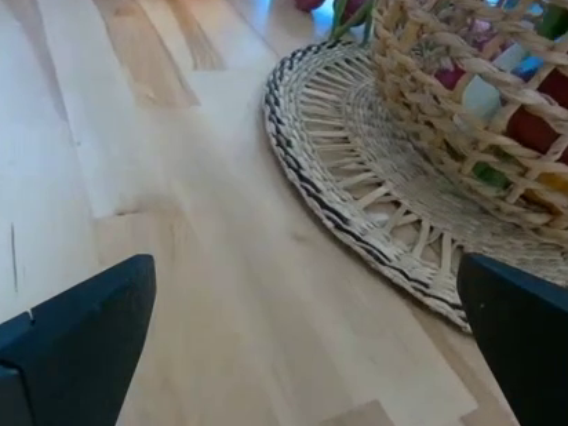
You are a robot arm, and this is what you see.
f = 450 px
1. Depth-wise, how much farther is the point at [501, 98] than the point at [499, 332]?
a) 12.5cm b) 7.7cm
a
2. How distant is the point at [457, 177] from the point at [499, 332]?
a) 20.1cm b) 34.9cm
a
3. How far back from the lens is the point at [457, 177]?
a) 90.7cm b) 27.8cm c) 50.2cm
b
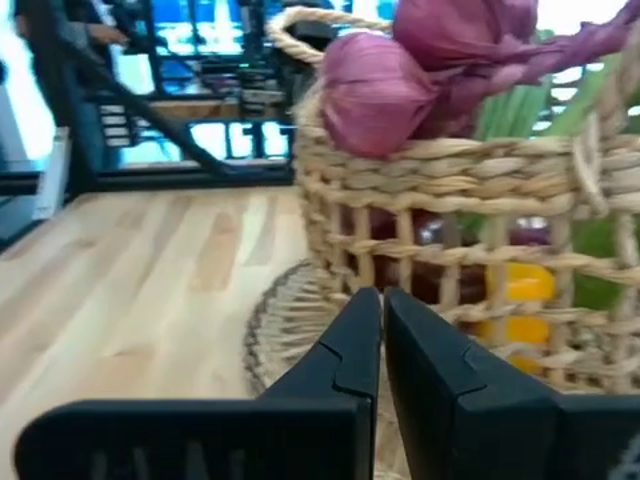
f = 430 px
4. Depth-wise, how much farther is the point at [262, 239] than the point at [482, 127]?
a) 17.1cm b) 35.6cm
b
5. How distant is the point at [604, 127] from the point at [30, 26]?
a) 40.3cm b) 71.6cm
b
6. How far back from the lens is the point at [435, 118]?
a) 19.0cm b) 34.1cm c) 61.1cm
a
